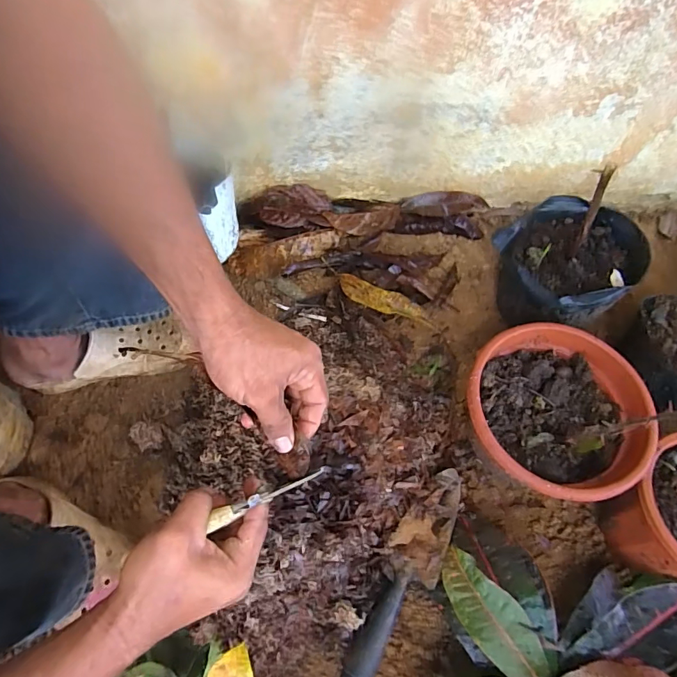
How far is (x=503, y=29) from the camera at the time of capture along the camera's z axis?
47.4 cm

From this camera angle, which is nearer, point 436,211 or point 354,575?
point 354,575

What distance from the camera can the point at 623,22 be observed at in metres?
0.476

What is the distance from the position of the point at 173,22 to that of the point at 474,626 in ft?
2.316

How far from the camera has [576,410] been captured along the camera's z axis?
52.5 centimetres

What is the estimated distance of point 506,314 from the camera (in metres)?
0.653

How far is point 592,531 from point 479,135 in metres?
0.538

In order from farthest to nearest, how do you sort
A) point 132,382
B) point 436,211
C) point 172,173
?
point 436,211 → point 132,382 → point 172,173

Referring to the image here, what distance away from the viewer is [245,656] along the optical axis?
16.93 inches

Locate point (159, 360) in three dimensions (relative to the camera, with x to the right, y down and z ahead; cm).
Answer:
(-23.8, 2.9, 58.5)

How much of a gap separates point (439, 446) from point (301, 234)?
37.1 centimetres

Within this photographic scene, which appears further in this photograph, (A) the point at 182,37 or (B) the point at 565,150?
(B) the point at 565,150

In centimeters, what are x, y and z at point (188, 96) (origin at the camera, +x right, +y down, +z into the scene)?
(-18.1, -29.2, 53.0)

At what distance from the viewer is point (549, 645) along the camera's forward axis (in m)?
0.458

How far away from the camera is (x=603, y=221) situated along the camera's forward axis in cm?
60.4

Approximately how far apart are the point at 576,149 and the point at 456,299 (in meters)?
0.272

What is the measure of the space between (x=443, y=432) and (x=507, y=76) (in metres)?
0.450

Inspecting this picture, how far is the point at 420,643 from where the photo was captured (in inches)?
19.73

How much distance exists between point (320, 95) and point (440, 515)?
531 millimetres

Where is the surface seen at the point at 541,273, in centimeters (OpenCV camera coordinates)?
(27.6, -8.8, 59.9)

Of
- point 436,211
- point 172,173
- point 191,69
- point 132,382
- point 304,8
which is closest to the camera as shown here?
point 172,173

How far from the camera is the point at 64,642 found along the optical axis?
283 millimetres

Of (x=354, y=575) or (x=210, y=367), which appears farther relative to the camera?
(x=354, y=575)
